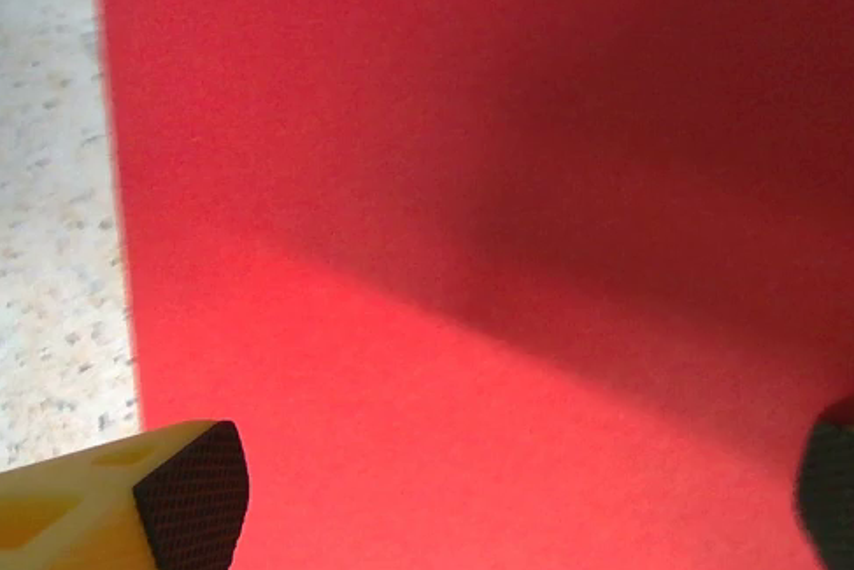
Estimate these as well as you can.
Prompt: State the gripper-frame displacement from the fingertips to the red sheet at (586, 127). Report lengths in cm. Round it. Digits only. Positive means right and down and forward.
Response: [1, -4, 2]

